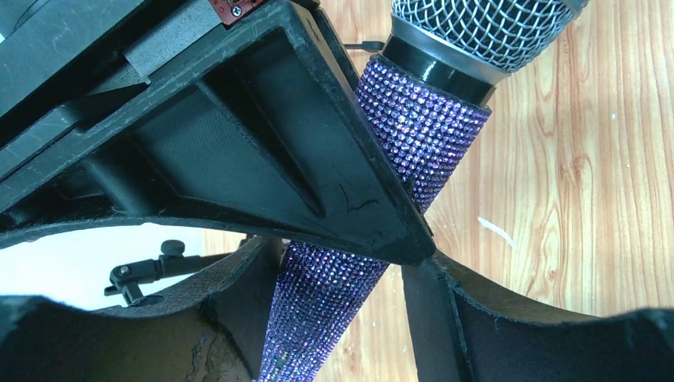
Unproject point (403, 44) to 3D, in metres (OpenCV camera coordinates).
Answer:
(0.016, -0.041, 0.093)

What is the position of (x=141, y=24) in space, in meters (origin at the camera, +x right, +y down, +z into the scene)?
(-0.042, -0.035, 0.071)

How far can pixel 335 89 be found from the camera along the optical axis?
0.074 metres

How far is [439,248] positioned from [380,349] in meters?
0.129

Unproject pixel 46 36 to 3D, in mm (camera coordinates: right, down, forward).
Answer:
(-60, -32, 69)

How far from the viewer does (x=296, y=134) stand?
0.280 ft

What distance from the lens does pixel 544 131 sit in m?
0.228

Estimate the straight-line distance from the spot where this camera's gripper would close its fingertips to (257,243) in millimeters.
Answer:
42

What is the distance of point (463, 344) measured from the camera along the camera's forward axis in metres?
0.074

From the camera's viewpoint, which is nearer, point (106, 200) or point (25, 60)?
point (25, 60)

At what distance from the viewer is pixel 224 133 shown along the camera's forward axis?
83mm

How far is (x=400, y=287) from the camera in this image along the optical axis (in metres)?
0.319

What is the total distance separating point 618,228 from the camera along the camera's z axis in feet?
0.656

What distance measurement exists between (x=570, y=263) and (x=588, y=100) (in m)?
0.103

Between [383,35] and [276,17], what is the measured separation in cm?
29.4

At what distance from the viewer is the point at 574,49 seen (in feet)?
0.702

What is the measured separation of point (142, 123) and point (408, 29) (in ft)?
0.233

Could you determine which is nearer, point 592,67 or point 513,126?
point 592,67

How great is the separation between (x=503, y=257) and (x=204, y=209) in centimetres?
22.4

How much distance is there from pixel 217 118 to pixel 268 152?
0.047ft

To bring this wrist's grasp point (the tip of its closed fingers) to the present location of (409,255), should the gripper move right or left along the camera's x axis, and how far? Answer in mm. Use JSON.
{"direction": "right", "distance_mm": 22}

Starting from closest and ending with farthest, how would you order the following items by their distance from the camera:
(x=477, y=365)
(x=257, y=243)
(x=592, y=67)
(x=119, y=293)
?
(x=477, y=365)
(x=257, y=243)
(x=592, y=67)
(x=119, y=293)

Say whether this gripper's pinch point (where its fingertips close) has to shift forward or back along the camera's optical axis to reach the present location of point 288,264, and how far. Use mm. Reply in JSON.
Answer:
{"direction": "back", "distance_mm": 20}

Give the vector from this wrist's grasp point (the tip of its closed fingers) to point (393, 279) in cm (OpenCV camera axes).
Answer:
(4.8, 6.3, 17.6)

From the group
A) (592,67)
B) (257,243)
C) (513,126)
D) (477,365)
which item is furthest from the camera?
(513,126)

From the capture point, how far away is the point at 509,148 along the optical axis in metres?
0.244

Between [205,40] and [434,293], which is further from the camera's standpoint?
[434,293]
